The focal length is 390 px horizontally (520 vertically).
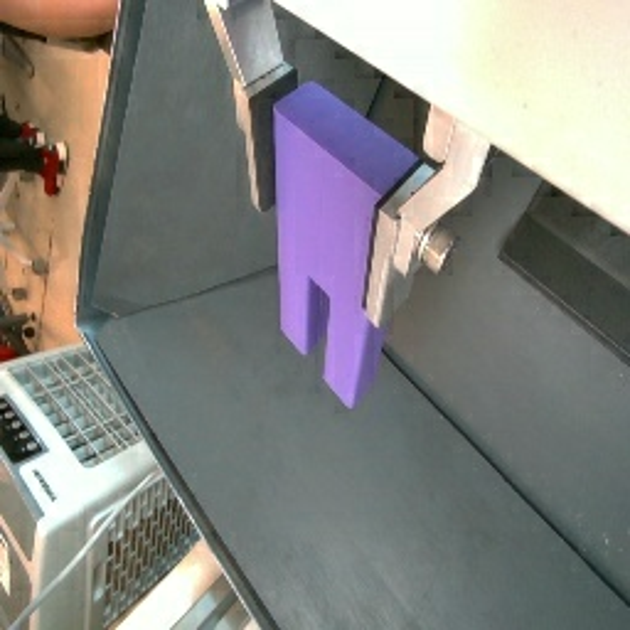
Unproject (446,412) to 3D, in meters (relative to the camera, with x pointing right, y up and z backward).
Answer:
(0.131, -0.069, -0.363)

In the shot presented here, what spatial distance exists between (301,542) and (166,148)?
0.965ft

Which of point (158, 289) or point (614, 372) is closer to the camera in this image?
point (614, 372)

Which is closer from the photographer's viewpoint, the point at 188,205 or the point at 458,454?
the point at 458,454

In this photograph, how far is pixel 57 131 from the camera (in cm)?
185.7

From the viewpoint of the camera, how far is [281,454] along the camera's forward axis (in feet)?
1.170

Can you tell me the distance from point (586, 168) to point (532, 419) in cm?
31.0

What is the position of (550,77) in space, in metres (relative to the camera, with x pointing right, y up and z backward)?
(0.039, 0.029, -0.061)

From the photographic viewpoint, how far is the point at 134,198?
0.373m

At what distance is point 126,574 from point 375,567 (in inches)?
30.04

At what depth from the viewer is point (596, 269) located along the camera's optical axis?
28.0 cm

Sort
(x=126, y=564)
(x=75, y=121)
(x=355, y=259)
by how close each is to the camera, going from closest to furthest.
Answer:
(x=355, y=259), (x=126, y=564), (x=75, y=121)

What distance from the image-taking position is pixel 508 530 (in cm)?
31.9

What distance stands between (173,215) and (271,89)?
279 millimetres

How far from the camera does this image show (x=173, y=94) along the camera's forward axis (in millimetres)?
340

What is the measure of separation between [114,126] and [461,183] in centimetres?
35.4

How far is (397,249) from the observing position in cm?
11.3

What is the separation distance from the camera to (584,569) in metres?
0.305

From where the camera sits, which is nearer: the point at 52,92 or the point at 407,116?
the point at 407,116

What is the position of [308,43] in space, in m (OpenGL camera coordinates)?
(0.001, 0.177, -0.331)

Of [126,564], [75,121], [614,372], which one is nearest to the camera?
[614,372]

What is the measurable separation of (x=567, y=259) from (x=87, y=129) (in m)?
1.943

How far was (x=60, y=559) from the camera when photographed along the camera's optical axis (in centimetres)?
70.1
